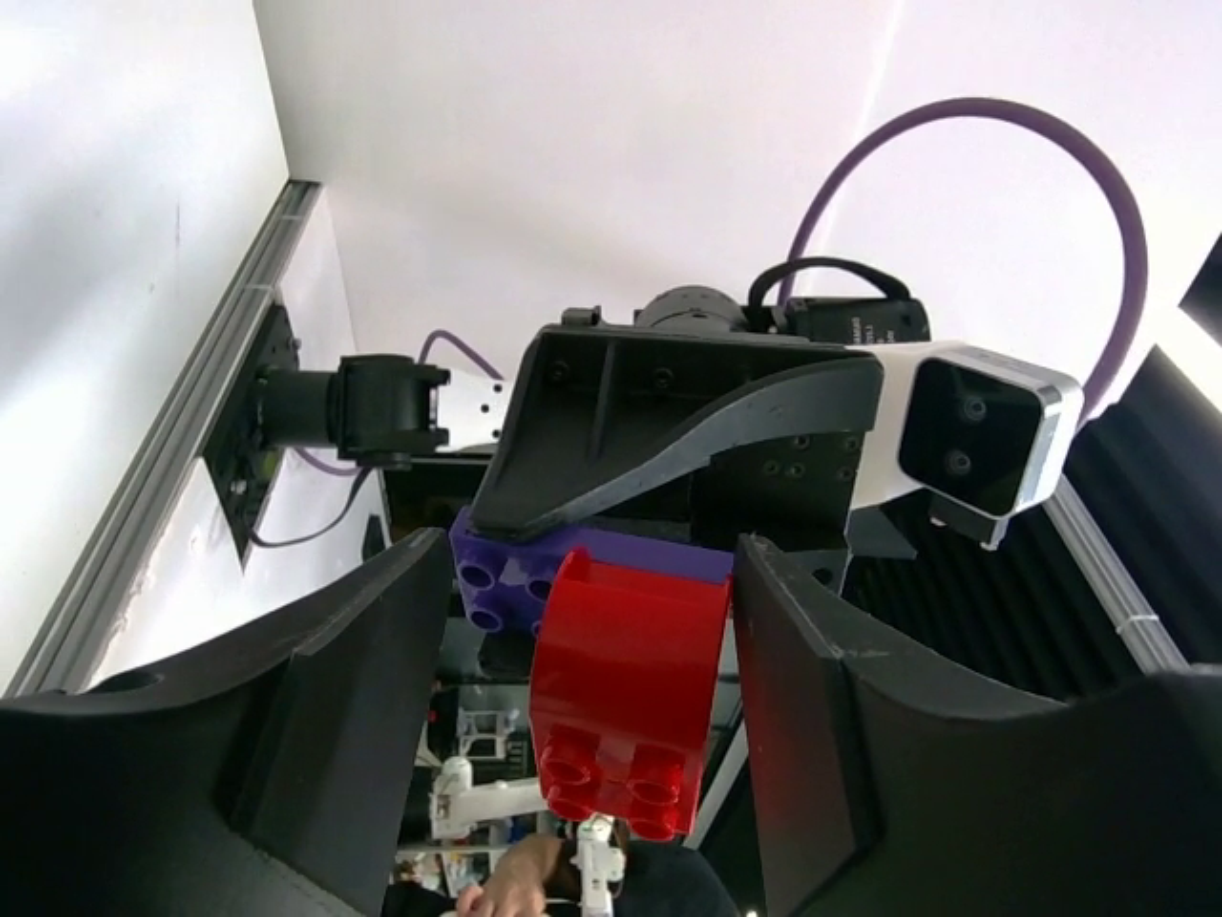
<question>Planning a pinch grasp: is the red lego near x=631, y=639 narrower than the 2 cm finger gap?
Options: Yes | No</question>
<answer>No</answer>
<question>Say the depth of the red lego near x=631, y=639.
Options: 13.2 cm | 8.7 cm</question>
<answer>13.2 cm</answer>
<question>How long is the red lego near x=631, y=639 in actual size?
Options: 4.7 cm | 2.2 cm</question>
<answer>4.7 cm</answer>
